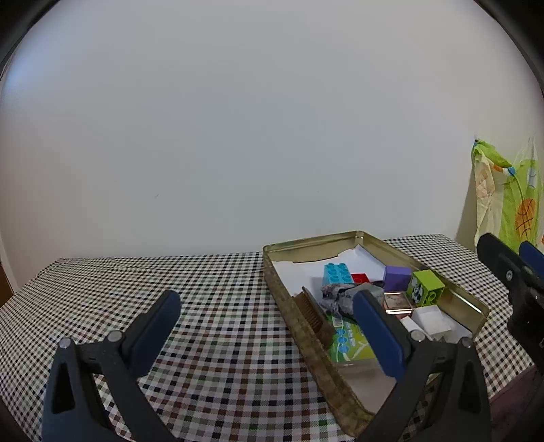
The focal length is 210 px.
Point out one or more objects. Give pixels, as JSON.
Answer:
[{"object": "green packet", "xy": [350, 343]}, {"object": "brown comb", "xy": [315, 318]}, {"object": "blue brick", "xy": [337, 274]}]

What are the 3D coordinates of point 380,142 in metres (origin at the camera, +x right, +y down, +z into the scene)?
(0.213, -0.169, 0.331)

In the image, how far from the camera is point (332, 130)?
335 mm

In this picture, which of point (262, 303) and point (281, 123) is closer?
point (262, 303)

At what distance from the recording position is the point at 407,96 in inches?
11.21

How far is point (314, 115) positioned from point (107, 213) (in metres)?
0.541

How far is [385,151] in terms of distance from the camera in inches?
13.22

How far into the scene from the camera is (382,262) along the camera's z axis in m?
0.313

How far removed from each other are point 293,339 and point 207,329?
0.104 m

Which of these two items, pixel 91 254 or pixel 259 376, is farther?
pixel 91 254

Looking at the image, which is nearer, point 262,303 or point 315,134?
point 262,303

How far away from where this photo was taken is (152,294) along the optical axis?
0.291 meters

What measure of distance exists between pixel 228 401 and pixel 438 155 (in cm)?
53.9

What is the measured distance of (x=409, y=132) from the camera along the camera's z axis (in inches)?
12.35

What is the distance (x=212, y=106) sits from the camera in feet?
1.100

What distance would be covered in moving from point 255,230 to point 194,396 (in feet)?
1.038

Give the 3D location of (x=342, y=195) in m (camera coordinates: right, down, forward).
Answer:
(0.139, -0.068, 0.375)

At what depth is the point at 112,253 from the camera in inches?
18.19
